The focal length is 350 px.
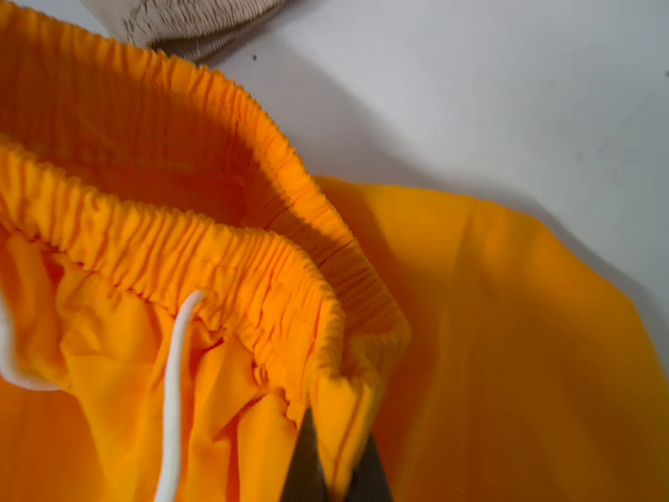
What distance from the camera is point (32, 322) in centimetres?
12.4

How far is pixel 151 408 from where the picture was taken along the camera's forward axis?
0.14m

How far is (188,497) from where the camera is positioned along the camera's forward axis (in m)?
0.13

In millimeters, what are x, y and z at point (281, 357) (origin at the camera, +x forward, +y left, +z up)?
(129, 19, -35)

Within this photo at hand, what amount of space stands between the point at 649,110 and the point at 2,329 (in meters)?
0.35

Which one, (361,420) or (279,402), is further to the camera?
(279,402)

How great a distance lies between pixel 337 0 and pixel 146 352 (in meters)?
0.30

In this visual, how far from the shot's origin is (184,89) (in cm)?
14.8

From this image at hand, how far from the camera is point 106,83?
0.453 ft

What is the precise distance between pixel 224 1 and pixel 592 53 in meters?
0.28

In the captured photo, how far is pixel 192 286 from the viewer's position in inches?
5.06

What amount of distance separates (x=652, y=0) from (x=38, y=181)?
392 millimetres

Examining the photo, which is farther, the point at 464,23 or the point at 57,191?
the point at 464,23

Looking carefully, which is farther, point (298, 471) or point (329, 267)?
point (329, 267)

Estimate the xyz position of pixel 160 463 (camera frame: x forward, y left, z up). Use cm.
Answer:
(13.6, 6.4, -7.2)

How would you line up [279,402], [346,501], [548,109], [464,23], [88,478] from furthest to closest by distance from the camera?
[464,23], [548,109], [88,478], [279,402], [346,501]

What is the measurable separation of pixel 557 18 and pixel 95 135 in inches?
12.53

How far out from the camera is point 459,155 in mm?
235

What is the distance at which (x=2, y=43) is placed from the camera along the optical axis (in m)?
0.12

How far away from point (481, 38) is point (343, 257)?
225 millimetres

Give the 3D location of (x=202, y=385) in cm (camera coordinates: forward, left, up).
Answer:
(13.7, 5.0, -4.6)

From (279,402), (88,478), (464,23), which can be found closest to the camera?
(279,402)

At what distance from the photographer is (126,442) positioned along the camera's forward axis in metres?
0.14
